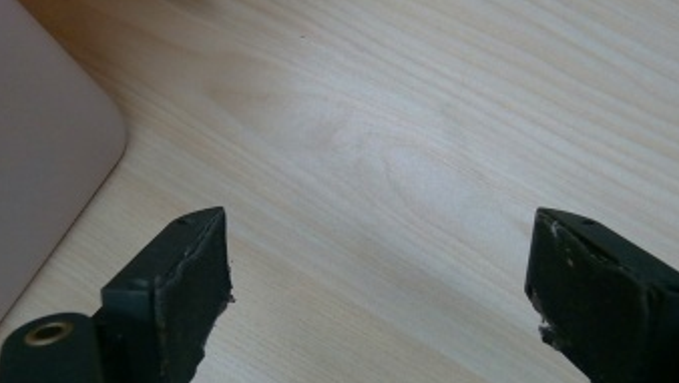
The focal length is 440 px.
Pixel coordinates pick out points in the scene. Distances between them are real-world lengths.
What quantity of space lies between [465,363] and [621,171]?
11.9cm

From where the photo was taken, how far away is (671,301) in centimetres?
6.2

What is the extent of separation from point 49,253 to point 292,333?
0.109 m

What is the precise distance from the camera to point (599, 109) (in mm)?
216

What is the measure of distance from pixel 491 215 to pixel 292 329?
10.3 cm

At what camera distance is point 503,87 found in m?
0.217

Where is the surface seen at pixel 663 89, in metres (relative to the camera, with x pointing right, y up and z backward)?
(0.163, 0.051, -0.220)

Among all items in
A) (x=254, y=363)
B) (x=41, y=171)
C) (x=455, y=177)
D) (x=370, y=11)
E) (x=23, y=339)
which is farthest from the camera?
(x=370, y=11)

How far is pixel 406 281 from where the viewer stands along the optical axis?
19.1 centimetres

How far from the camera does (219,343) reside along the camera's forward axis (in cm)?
18.2

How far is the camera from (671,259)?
19.7cm

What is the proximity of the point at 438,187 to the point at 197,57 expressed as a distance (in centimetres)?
13.3

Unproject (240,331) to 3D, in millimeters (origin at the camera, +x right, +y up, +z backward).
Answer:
(-42, -60, -183)

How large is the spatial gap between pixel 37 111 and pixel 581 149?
0.225 metres

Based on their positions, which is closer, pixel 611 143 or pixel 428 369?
pixel 428 369

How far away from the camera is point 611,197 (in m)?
0.204

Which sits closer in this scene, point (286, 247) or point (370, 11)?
point (286, 247)

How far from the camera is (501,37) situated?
0.738 ft

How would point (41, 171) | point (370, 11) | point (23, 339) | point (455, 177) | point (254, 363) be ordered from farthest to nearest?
point (370, 11) → point (455, 177) → point (254, 363) → point (41, 171) → point (23, 339)

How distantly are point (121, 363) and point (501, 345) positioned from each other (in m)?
0.163

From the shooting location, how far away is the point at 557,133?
212mm

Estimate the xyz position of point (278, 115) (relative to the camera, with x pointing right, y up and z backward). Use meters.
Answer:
(-0.029, 0.036, -0.210)

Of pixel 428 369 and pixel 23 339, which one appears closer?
pixel 23 339
